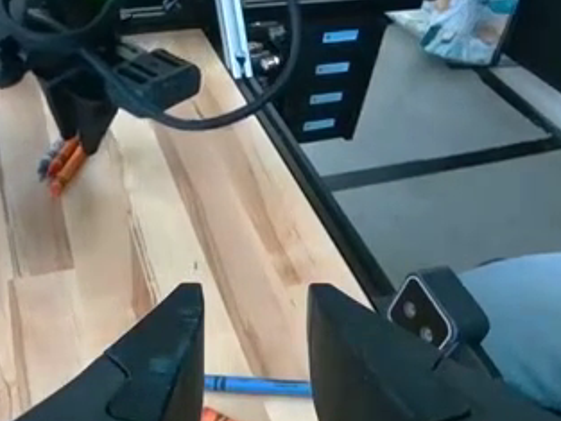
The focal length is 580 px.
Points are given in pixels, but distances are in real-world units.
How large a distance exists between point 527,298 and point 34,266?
22.43 inches

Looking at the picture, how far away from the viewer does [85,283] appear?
1.212 feet

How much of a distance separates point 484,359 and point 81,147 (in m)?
0.302

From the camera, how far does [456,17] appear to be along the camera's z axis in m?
2.265

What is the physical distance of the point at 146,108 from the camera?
1.098 feet

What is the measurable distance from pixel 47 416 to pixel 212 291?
0.327 meters

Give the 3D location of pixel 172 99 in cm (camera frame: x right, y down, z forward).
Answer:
(-6.6, -6.8, 35.1)

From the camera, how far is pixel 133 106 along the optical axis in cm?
33.3

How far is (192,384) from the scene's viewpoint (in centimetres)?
8.1

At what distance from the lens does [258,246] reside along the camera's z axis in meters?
0.417

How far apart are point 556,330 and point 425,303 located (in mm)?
432

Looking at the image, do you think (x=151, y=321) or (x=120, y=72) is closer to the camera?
(x=151, y=321)

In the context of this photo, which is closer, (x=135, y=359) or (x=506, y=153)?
(x=135, y=359)

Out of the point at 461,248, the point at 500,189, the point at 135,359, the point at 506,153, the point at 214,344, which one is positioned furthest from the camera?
the point at 506,153

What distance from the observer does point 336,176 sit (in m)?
1.780

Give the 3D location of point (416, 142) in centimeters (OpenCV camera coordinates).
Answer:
(43.6, -22.2, 196.4)

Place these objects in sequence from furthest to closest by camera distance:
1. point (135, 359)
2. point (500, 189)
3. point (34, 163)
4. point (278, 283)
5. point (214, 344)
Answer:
point (500, 189)
point (34, 163)
point (278, 283)
point (214, 344)
point (135, 359)

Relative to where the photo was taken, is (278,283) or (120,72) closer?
(120,72)

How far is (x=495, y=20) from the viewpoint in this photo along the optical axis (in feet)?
7.400

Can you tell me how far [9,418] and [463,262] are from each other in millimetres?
1442

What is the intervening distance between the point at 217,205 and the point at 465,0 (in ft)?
6.745

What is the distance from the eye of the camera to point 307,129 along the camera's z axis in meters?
0.776

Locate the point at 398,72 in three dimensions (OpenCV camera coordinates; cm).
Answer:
(44.0, -52.5, 228.1)
